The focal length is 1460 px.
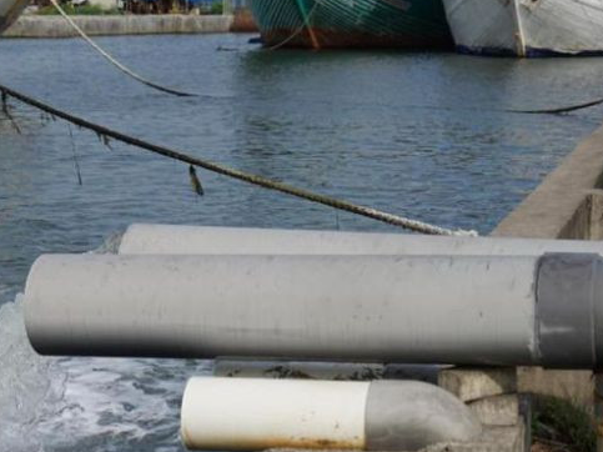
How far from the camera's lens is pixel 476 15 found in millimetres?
51020

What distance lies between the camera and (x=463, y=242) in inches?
192

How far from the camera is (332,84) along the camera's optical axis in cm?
3812

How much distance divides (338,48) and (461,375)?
177 ft

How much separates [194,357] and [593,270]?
1212 millimetres

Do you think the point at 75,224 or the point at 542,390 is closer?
the point at 542,390

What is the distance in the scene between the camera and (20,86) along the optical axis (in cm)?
3830

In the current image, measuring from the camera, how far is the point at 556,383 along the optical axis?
6.31 metres

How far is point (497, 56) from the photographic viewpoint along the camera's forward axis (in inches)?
2023

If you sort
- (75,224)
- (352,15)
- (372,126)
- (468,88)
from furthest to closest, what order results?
(352,15) > (468,88) > (372,126) > (75,224)

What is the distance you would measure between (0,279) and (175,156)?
102 inches

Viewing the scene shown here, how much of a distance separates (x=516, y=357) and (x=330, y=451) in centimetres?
61

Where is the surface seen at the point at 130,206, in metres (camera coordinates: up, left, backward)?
(0.22, 1.95, -16.65)

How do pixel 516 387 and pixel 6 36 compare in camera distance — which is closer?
pixel 516 387

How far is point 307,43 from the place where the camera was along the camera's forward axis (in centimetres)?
5692

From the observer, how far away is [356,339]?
4.19 metres

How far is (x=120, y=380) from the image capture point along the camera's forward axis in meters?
8.75

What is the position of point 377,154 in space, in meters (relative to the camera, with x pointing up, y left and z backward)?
(1.05, -1.11, -21.44)

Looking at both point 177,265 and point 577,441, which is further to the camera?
point 577,441

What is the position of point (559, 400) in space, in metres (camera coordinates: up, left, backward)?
(-0.73, -1.09, -6.16)

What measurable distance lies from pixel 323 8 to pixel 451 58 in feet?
20.0

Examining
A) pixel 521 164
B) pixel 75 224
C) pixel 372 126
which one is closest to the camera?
pixel 75 224

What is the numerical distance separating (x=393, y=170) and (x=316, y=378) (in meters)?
15.1
